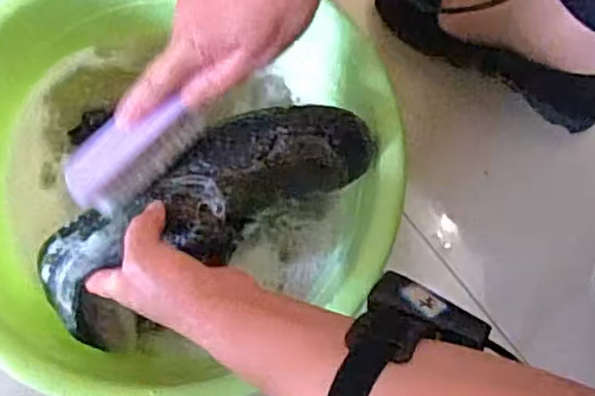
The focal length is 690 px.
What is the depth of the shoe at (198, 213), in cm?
49.6
